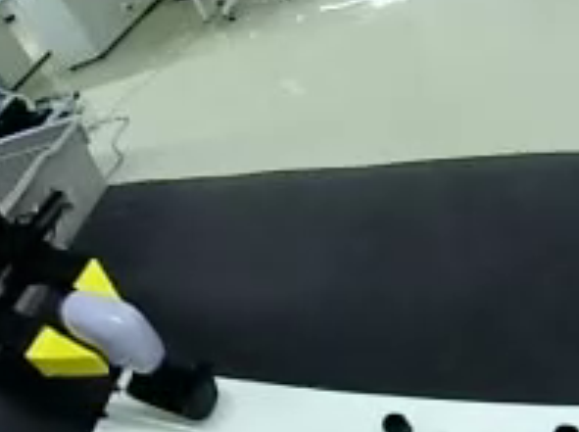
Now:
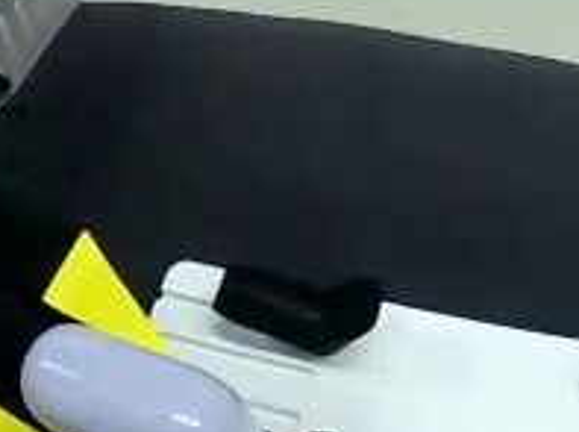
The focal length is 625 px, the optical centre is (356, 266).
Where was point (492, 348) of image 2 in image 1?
[323, 406]
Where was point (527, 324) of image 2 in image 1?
[361, 386]
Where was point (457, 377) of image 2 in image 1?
[293, 430]
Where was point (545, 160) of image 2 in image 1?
[406, 248]
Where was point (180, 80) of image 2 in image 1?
[164, 237]
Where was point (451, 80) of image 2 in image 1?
[346, 199]
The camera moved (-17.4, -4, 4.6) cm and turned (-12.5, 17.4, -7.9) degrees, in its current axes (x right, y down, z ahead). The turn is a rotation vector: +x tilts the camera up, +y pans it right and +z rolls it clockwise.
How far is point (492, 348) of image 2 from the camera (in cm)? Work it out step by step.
In image 1: (323, 406)
Lens distortion: small
Corrected for the turn = (323, 406) rotated by (12.5, -17.4, 7.9) degrees = (116, 252)
Parallax in x = 116 - 492 = -376 px
Pixels from centre = 116 - 356 = -240 px
Depth = (focal length * move right - pixels from centre * move ahead) / parallax = (625 * (-17.4) - (-240) * 4.6) / (-376) = (-10875 - (-1104)) / (-376) = -9771 / (-376) = 26.0 cm
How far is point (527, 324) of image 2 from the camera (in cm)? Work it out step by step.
In image 1: (361, 386)
Lens distortion: small
Corrected for the turn = (361, 386) rotated by (12.5, -17.4, 7.9) degrees = (159, 236)
Parallax in x = 159 - 527 = -368 px
Pixels from centre = 159 - 356 = -197 px
Depth = (focal length * move right - pixels from centre * move ahead) / parallax = (625 * (-17.4) - (-197) * 4.6) / (-368) = (-10875 - (-906.2)) / (-368) = -9968.8 / (-368) = 27.1 cm
